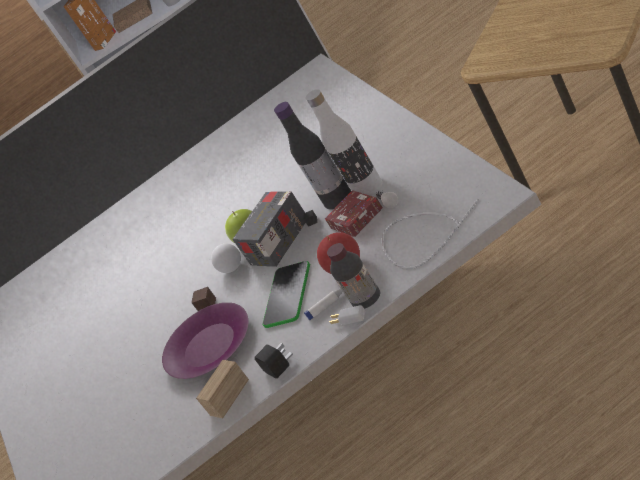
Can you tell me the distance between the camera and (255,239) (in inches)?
82.59

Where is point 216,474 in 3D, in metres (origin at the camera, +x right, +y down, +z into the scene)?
(-0.267, 0.605, 2.954)

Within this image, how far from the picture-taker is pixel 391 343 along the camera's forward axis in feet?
9.85

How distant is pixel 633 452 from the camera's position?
2.40m

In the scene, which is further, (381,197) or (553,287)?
(553,287)

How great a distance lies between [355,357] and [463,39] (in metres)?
1.42

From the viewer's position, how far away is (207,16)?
2519 millimetres

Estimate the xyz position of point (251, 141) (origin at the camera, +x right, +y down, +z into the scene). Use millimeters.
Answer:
(-151, -217, 2522)

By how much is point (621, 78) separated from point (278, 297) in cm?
112.2

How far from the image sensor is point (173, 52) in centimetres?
252.1

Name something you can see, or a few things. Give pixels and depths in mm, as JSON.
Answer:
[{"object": "plate", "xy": [205, 340], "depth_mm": 2063}, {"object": "bottle", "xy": [352, 277], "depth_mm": 1883}]

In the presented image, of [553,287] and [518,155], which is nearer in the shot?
[553,287]

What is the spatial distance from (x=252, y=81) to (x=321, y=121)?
0.60m

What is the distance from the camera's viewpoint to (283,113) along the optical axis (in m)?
2.06

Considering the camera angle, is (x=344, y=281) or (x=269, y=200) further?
(x=269, y=200)

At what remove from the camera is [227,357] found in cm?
197.2

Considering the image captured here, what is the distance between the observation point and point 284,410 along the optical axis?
3.01 metres

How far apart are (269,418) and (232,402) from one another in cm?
112.6
